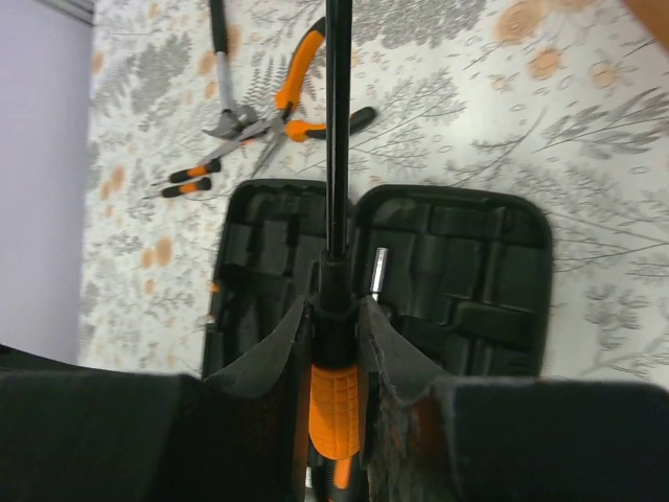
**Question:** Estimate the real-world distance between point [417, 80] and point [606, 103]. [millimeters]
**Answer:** 136 millimetres

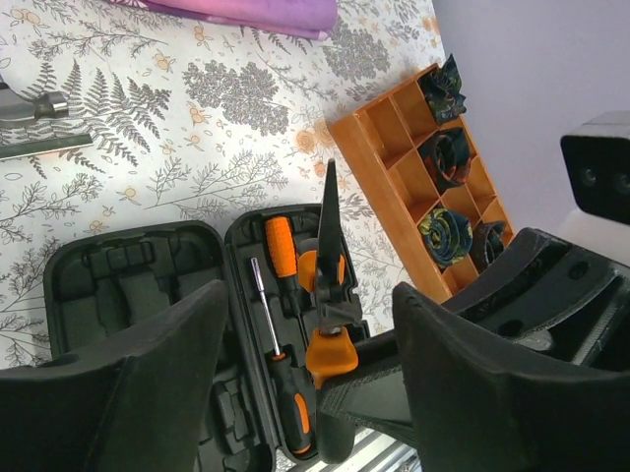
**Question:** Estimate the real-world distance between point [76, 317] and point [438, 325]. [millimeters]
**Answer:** 273 millimetres

